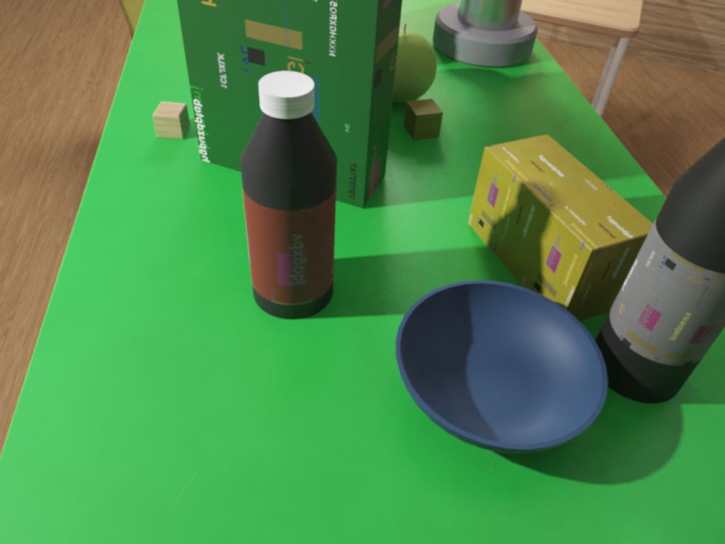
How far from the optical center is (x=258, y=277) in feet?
1.333

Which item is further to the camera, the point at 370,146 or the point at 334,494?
the point at 370,146

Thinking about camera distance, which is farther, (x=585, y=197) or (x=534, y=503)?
(x=585, y=197)

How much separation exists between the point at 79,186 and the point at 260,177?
1.696m

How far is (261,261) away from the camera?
1.288ft

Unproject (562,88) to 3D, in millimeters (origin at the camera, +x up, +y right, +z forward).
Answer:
(213, 232, 702)

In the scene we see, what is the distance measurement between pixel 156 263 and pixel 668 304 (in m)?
0.347

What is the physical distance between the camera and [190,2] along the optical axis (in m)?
0.454

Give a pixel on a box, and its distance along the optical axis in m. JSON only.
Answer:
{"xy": [556, 224], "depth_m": 0.405}

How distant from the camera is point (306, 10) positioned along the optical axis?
42.2 centimetres

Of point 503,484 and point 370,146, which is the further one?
point 370,146

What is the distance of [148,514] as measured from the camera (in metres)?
0.320

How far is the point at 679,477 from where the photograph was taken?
353 mm

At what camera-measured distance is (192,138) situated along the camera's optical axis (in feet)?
1.910

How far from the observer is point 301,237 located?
1.224ft

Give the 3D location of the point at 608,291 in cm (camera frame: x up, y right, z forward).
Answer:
(-1.4, 17.2, 42.4)

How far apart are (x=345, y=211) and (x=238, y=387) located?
19.3 cm

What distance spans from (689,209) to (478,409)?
16.4 centimetres
